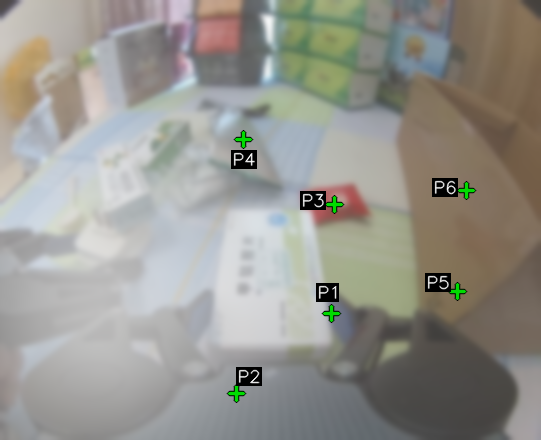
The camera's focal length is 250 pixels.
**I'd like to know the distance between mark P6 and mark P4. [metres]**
around 0.214 m

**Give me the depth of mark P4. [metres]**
around 0.253 m

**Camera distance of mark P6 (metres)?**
around 0.131 m

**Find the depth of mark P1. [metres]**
around 0.123 m

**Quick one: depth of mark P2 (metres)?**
around 0.049 m

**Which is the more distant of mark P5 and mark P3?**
mark P3

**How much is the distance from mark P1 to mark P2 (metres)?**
around 0.084 m

